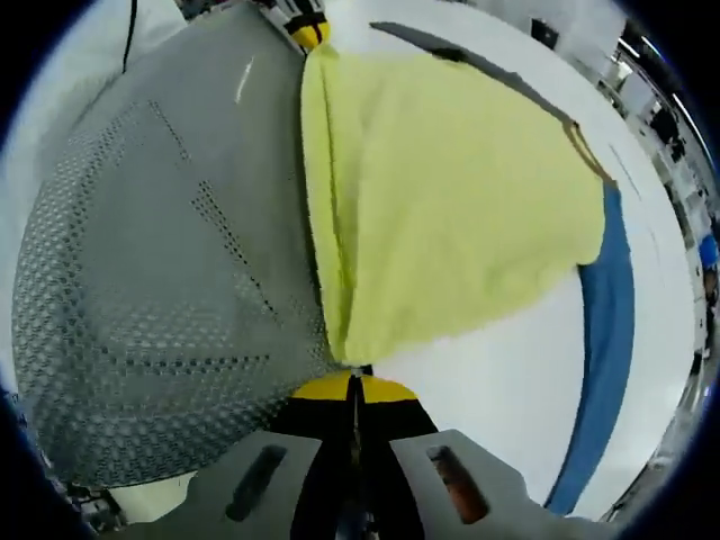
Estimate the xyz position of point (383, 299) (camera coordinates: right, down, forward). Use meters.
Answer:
(0.017, 0.018, 0.143)

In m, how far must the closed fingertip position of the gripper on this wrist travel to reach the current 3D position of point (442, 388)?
0.046

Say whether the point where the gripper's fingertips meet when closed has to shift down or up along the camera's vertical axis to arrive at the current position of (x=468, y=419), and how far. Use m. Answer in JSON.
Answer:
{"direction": "down", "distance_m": 0.042}

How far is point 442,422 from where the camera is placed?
0.122 m

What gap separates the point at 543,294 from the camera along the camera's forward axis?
0.141 m

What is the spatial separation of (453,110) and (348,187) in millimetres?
162

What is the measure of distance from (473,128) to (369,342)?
22.6cm

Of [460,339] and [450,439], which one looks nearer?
[450,439]

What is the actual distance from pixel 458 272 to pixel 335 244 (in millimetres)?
83

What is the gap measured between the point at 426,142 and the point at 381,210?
8.8 cm

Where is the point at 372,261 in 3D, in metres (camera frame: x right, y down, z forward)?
(0.011, -0.006, 0.151)

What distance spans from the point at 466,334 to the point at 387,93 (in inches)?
9.77

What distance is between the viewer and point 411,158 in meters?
0.178

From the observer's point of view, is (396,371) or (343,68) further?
(343,68)

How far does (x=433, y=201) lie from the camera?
0.165 meters

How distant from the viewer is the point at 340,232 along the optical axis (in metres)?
0.160

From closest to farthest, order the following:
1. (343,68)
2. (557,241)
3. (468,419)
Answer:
(468,419), (557,241), (343,68)

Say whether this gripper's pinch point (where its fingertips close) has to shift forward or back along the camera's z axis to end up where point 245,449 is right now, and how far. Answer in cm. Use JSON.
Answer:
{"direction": "back", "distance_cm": 7.9}

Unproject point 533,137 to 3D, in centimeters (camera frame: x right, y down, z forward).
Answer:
(21.2, -15.8, 19.1)

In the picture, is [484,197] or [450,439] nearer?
[450,439]

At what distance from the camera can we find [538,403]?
0.119 m

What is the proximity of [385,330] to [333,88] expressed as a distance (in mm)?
253

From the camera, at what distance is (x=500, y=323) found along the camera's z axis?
0.453 feet

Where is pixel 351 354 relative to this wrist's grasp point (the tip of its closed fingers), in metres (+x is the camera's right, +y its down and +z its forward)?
(-0.014, -0.007, 0.002)

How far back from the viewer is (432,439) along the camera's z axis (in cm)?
5.6

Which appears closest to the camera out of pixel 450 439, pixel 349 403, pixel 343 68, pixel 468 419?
pixel 450 439

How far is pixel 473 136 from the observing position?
188 millimetres
